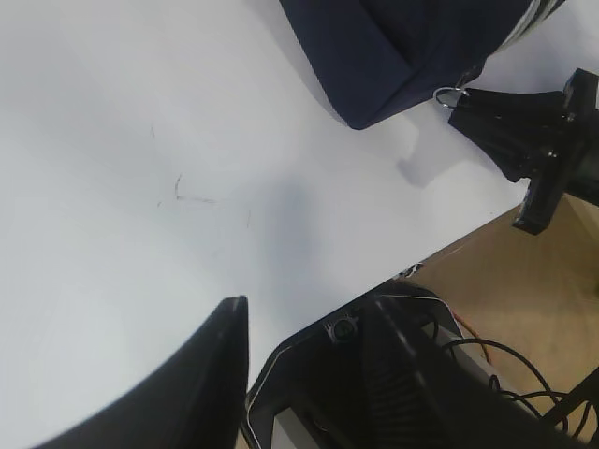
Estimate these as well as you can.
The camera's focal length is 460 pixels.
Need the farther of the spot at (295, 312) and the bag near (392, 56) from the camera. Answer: The spot at (295, 312)
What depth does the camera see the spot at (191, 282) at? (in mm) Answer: Approx. 390 mm
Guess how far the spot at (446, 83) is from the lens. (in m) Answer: Approx. 0.352 m
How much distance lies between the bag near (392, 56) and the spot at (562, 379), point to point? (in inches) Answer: Approx. 53.5 in
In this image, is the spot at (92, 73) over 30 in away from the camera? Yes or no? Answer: No
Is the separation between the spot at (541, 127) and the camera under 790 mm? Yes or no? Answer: Yes
